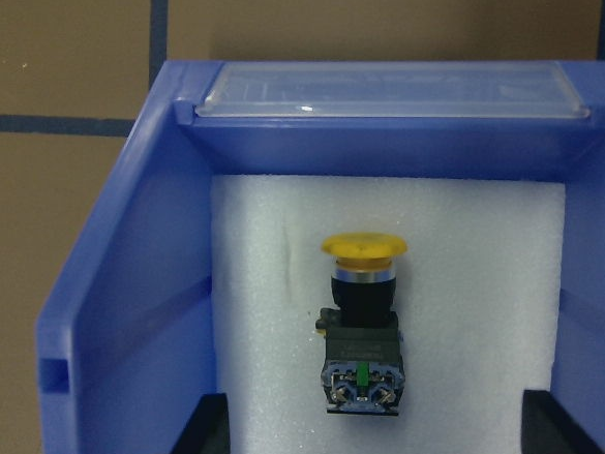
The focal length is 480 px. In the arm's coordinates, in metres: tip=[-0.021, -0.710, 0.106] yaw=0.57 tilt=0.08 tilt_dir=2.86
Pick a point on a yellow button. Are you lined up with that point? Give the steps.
Yellow button: pixel (362, 323)
Where the gripper would land: (368, 355)
Offset right in the picture ≈ -0.002 m
Offset up in the picture ≈ 0.013 m
Picture right, in the arm's axes = (cos(yaw), sin(yaw)) = (cos(0.57), sin(0.57)) = (0.842, 0.540)
Picture up, in the arm's axes = (-sin(yaw), cos(yaw)) = (-0.540, 0.842)
Move = offset right × picture right + offset up × picture up = -0.002 × (0.842, 0.540) + 0.013 × (-0.540, 0.842) = (-0.009, 0.010) m
Goal = tip + move = (-0.021, -0.710) + (-0.009, 0.010) = (-0.030, -0.700) m
Distance to move = √((-0.009)² + 0.010²) = 0.013 m
Lined up (within 0.02 m)? 0.013 < 0.02, so yes
